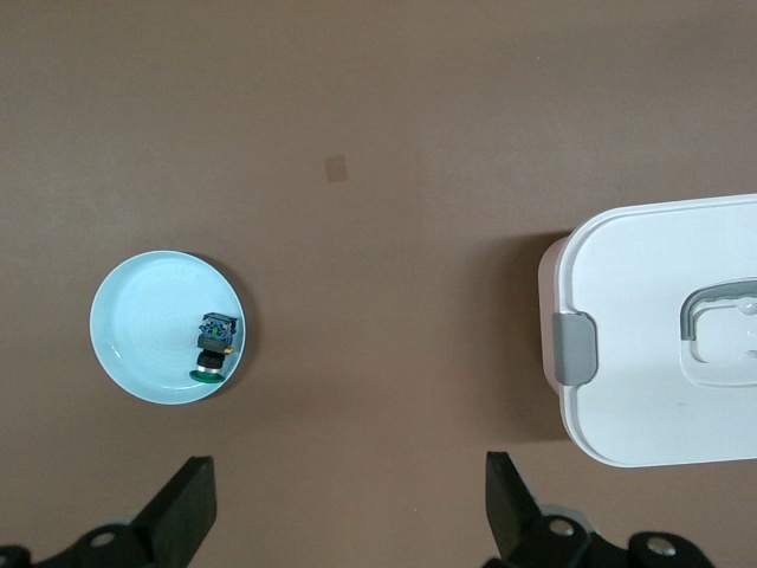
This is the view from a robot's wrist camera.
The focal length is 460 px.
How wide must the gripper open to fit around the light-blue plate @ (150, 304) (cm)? It measures about 18.3 cm.
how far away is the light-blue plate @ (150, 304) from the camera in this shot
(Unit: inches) Roughly 21.8 in.
